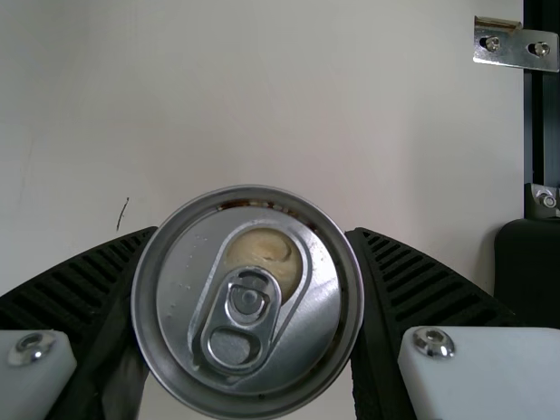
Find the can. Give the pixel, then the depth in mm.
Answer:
(263, 302), 92 mm

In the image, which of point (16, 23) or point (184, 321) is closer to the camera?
point (184, 321)

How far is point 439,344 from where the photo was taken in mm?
66

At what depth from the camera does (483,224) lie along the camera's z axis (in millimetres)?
248

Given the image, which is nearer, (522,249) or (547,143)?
(522,249)

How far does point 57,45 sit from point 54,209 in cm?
11.7

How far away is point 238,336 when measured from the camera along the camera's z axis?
3.52 inches

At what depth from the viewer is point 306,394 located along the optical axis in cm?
8.7

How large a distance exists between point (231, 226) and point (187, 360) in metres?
0.036

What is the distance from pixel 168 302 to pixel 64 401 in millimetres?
32

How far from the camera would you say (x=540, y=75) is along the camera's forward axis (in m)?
0.270

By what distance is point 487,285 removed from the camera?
24.2 cm

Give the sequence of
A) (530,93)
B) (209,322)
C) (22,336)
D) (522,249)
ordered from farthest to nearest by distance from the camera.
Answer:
(530,93) → (522,249) → (209,322) → (22,336)

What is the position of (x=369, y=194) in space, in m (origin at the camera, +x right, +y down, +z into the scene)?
(0.062, -0.011, 0.246)

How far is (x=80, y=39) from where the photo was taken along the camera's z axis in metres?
0.248

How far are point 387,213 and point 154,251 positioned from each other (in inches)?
7.24

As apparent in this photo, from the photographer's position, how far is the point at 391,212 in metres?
0.245

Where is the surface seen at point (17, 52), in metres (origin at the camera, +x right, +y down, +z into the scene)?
(-0.183, -0.111, 0.244)
